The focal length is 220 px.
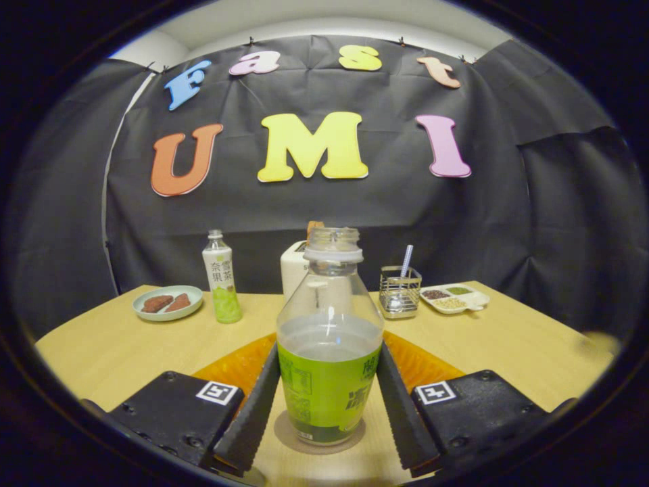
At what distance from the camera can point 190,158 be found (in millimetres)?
611

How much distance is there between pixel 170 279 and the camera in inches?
25.45

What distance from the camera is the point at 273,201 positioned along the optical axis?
2.091 ft

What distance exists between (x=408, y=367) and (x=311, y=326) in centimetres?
5.8

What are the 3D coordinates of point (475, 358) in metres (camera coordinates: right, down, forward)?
(0.247, 0.216, 0.241)

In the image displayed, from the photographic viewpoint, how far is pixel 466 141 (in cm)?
60.3

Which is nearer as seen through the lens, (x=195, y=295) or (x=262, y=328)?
(x=262, y=328)

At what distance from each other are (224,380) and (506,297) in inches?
26.45

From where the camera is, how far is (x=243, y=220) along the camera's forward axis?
0.637 m

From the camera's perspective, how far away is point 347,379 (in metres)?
0.094

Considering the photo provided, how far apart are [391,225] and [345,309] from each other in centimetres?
58.1

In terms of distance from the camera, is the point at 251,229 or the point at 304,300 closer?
the point at 304,300

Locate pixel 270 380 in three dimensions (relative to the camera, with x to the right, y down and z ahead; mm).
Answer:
(-30, 84, 91)

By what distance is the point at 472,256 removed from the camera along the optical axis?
653mm

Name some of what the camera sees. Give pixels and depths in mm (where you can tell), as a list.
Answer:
- pale wooden tabletop (501,351)
- open bottle (329,338): 99 mm
- black cloth wall (535,222)
- wooden table (116,345)
- white ceiling (311,12)
- plate (167,302): 455 mm

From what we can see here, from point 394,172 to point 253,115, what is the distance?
0.542 metres

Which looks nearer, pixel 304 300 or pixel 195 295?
pixel 304 300

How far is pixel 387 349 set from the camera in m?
0.112
